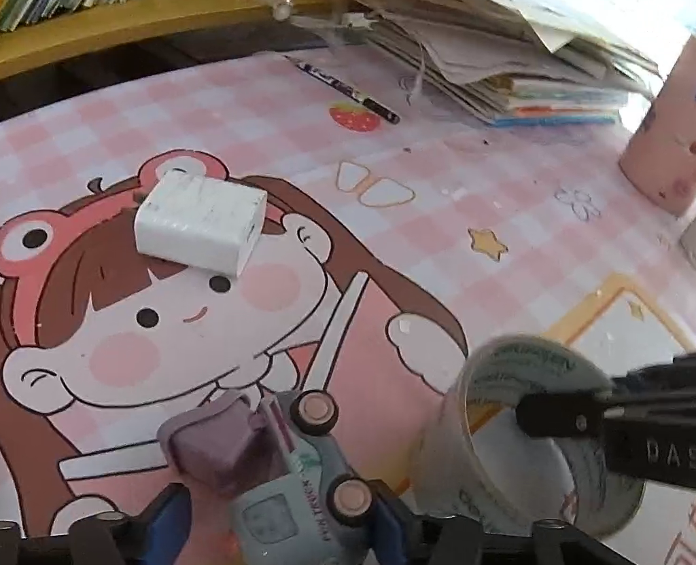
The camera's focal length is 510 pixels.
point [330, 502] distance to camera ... 119 millimetres
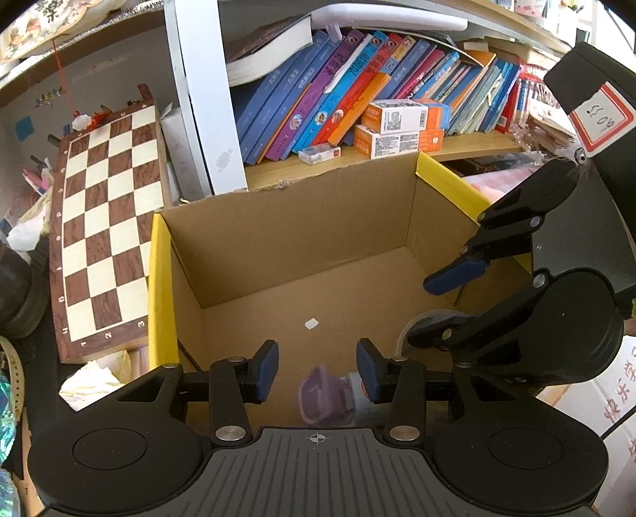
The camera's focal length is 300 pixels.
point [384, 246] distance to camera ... 317 millimetres
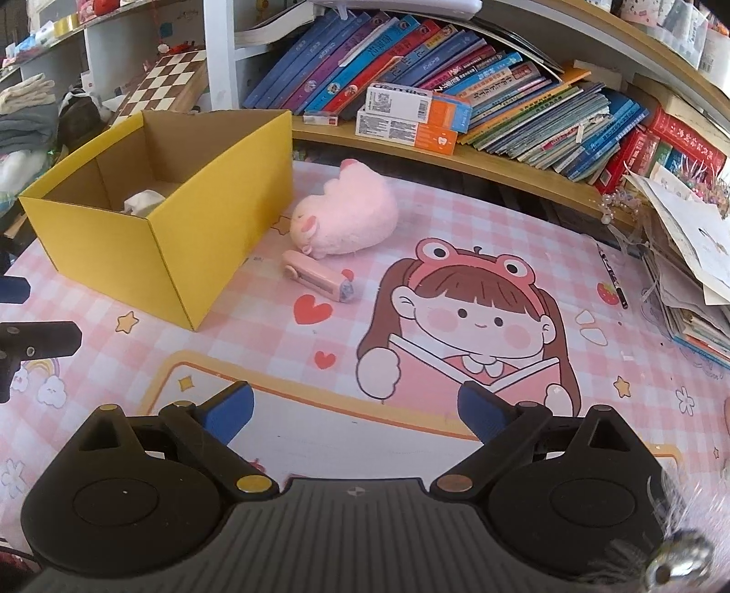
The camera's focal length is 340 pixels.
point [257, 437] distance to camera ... 218 millimetres
